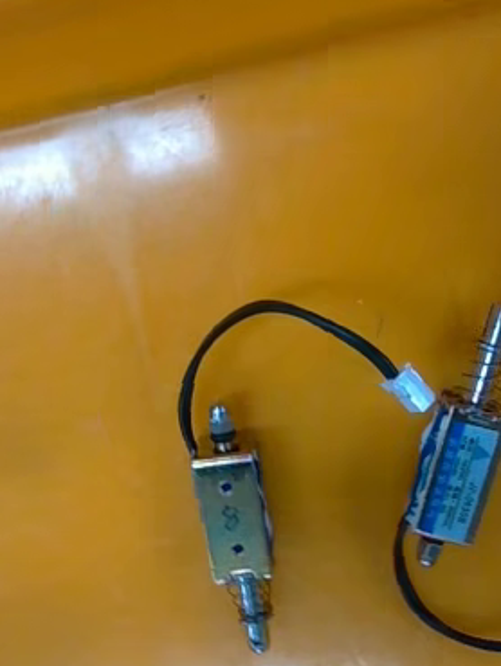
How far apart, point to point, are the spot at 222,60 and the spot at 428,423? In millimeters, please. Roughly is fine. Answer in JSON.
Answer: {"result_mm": 91}
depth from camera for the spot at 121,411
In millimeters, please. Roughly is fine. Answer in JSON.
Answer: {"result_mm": 165}
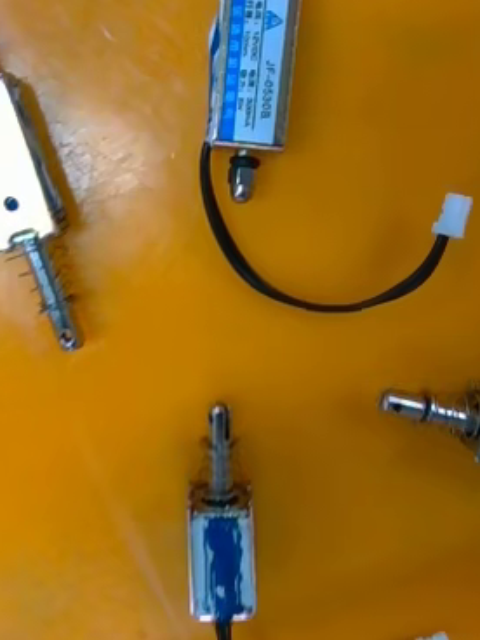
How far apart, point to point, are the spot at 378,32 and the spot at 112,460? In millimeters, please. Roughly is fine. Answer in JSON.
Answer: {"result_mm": 106}
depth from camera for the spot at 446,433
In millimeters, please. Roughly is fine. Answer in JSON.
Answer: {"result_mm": 163}
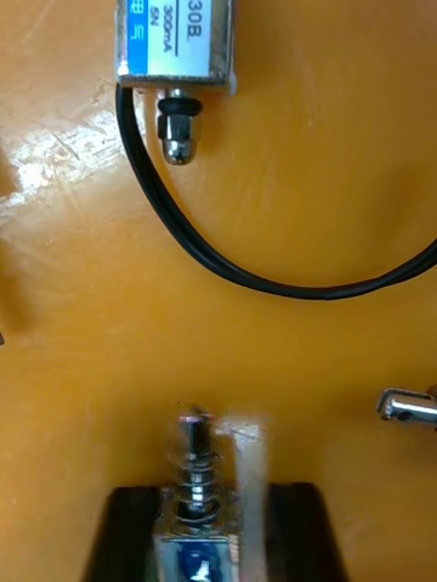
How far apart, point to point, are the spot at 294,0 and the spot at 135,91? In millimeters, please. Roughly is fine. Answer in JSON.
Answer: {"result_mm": 26}
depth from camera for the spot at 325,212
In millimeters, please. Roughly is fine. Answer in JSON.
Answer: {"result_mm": 77}
